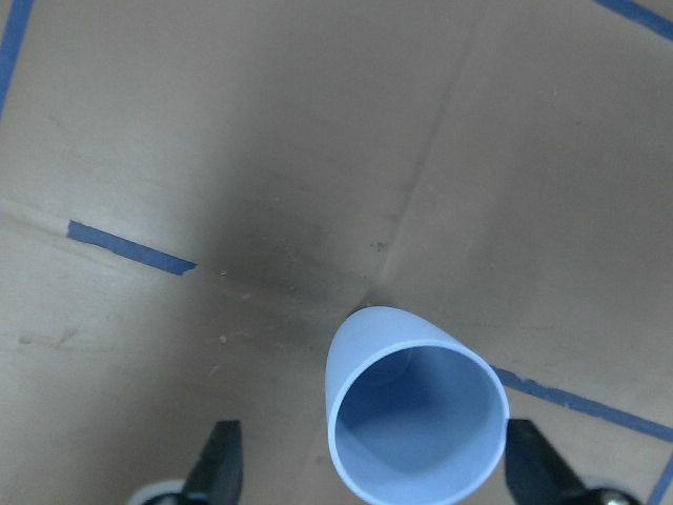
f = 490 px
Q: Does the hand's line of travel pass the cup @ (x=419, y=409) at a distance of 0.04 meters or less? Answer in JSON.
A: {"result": false}
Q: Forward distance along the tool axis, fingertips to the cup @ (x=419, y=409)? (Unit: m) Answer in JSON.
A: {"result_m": 0.11}
